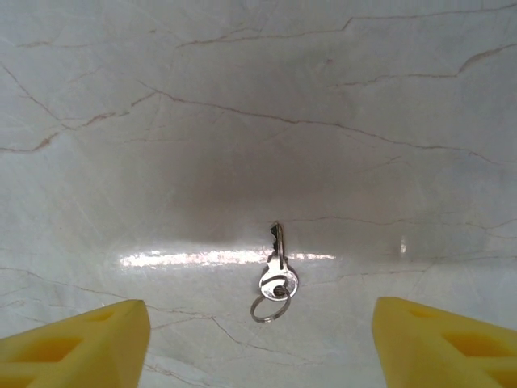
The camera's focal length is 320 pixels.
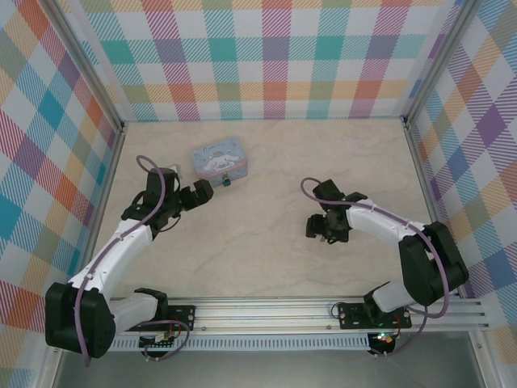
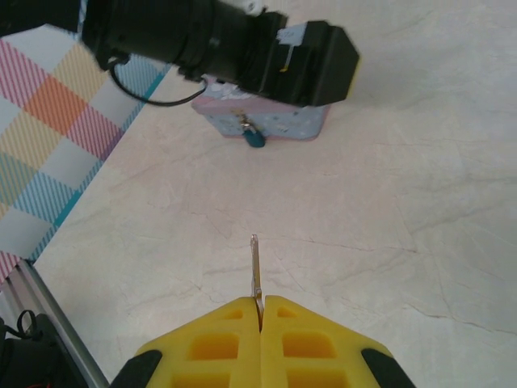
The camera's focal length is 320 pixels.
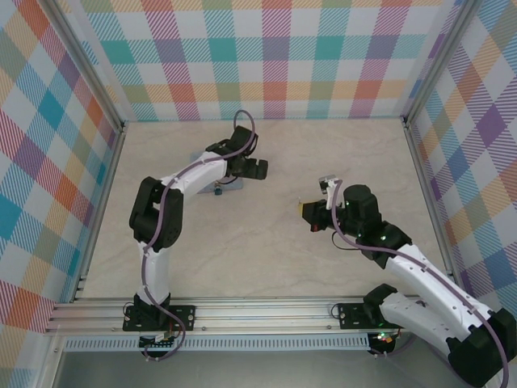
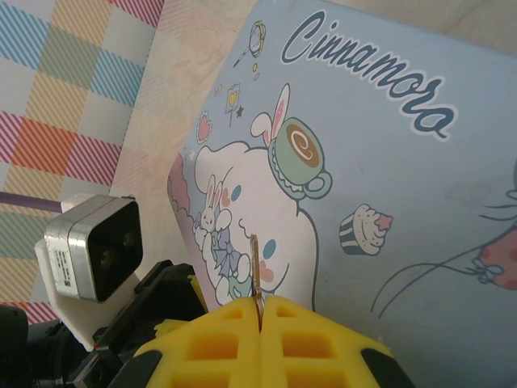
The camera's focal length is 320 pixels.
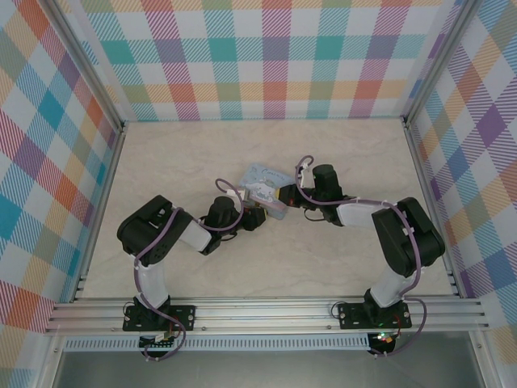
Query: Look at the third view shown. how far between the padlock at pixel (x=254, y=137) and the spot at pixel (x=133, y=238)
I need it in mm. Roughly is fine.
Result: 245 millimeters
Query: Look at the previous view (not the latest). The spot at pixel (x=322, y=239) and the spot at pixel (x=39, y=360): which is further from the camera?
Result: The spot at pixel (x=39, y=360)
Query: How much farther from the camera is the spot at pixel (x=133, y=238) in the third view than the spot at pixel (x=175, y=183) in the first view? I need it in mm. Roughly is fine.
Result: 381 millimeters
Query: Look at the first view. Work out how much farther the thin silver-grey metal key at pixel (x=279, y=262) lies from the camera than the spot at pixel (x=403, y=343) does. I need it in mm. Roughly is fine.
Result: 39 millimeters
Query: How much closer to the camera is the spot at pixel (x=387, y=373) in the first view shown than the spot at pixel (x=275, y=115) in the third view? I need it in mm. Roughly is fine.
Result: 281 millimeters
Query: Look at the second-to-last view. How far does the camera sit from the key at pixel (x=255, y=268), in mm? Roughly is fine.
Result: 112 millimeters
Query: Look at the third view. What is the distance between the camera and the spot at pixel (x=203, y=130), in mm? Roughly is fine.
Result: 534 millimeters
